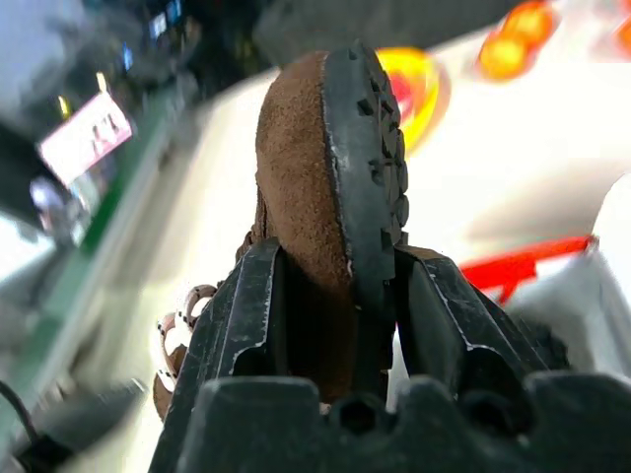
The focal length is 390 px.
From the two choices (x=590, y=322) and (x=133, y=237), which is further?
(x=133, y=237)

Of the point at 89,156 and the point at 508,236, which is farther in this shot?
the point at 89,156

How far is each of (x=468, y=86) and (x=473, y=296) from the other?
0.360 metres

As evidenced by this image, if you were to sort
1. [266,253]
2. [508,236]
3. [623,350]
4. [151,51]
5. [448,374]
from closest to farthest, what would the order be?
[448,374] → [266,253] → [623,350] → [508,236] → [151,51]

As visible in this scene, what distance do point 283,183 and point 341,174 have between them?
15 millimetres

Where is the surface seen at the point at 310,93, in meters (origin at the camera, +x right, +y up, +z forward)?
(0.000, 0.034, 0.092)

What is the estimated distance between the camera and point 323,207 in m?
0.086

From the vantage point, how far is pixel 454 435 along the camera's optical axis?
0.168 feet

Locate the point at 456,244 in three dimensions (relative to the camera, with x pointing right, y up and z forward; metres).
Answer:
(0.110, -0.007, 0.289)

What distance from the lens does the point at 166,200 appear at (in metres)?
0.638

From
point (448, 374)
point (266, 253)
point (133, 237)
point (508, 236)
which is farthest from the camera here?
point (133, 237)

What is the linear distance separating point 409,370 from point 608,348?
0.150 m

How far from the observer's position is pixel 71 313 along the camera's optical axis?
0.474 m

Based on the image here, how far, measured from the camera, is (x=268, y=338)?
63 millimetres

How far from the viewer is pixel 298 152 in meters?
0.090

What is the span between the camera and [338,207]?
0.084 meters

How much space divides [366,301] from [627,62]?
1.147ft

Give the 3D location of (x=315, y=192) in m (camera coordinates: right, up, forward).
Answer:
(0.001, 0.010, 0.087)

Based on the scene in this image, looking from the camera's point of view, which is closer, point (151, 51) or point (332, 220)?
point (332, 220)

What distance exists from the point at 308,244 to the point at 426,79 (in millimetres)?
347

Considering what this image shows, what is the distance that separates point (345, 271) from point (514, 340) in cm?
3.5

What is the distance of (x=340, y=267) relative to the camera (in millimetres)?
85

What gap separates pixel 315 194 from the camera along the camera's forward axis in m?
0.087
